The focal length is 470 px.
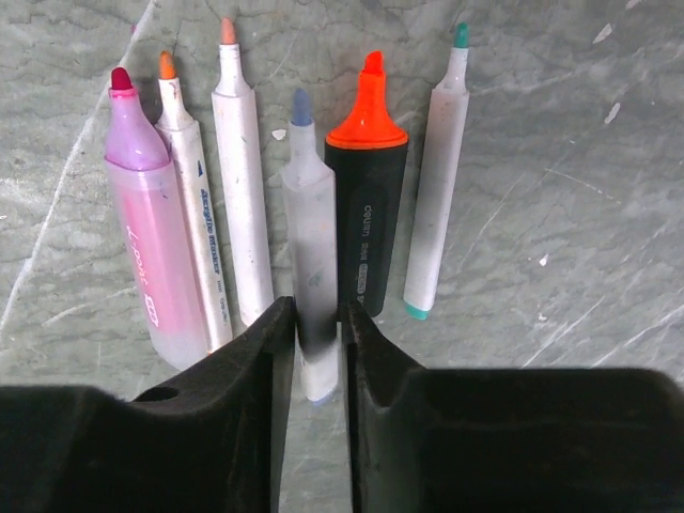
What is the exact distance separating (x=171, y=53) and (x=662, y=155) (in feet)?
0.65

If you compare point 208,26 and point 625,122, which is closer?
point 208,26

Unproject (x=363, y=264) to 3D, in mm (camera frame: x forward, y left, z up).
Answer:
(171, -8, -3)

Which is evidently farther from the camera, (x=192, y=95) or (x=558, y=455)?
(x=192, y=95)

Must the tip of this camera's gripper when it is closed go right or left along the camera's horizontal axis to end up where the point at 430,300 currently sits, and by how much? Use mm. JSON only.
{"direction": "right", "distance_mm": 44}

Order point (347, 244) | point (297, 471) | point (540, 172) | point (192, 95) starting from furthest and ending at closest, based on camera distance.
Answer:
1. point (297, 471)
2. point (540, 172)
3. point (347, 244)
4. point (192, 95)

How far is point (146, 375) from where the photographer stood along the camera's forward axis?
0.621ft

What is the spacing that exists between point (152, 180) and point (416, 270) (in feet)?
0.34

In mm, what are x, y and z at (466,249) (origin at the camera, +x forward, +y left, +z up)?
(197, -52, 3)

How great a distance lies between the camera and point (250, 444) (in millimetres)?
90

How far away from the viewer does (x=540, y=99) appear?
168 millimetres

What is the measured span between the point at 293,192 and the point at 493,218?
0.11 m

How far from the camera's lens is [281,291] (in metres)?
0.18

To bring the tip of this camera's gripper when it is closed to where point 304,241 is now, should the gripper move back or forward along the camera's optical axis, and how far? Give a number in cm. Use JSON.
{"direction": "back", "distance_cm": 3.4}

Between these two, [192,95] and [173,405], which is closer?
[173,405]

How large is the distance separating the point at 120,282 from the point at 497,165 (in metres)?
0.15

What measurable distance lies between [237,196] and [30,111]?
62 millimetres

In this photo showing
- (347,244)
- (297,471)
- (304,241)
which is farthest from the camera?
(297,471)

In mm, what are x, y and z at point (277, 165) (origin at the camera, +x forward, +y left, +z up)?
(156, 22, 31)

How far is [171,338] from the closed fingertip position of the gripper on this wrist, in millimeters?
54

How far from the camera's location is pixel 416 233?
17.8cm

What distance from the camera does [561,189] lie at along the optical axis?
19.3 cm

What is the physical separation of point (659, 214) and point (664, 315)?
76mm

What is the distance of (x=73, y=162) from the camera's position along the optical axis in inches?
5.48

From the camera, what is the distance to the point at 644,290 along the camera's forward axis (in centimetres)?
24.2

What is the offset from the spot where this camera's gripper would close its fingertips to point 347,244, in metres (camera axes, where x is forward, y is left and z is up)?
(0.015, -0.010, 0.022)

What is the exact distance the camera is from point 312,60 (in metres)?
0.14
